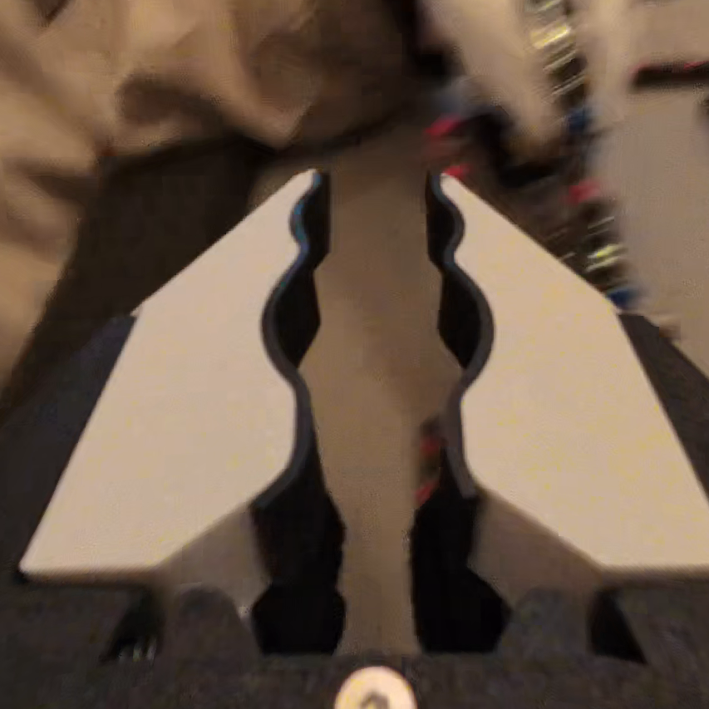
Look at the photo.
Is pixel (404, 282) nearer the camera than pixel (173, 540), or is it the reverse?

pixel (173, 540)

Where along the depth axis is pixel (41, 531), counting from the camera, in centimetres? A rough figure will do. Digits only.

7

What is the depth value of pixel (326, 196), in centimetres? A rough figure will do. Digits only.

14

What's the depth of pixel (477, 366) in this frame, in centimetres? A rough figure will do. Digits only.

9

Say whether pixel (131, 48) is located less than 60 cm from the camera that shot this. Reply YES or NO.

YES.

For the log: distance between pixel (131, 48) and pixel (477, 366), in centimetres? A rough figure will do. Digits only.

34

